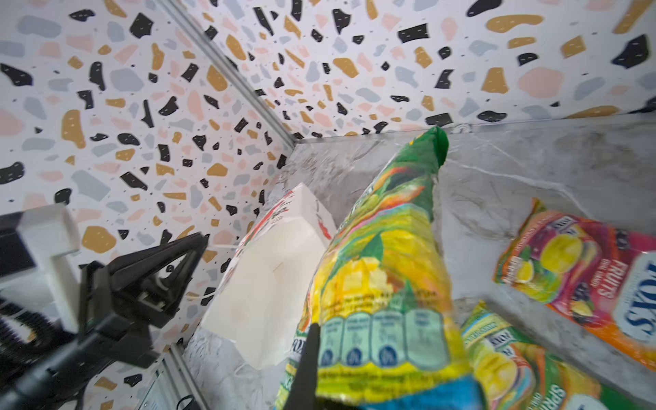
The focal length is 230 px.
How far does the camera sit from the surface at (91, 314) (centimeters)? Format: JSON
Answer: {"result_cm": 18.0}
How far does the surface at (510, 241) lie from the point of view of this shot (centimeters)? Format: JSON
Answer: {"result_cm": 34.6}
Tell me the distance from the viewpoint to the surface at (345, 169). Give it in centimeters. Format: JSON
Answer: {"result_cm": 63.3}
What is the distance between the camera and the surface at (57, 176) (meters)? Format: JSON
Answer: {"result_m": 0.492}
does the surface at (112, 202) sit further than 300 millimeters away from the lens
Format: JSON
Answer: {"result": true}
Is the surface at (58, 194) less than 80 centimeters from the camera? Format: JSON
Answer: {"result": true}
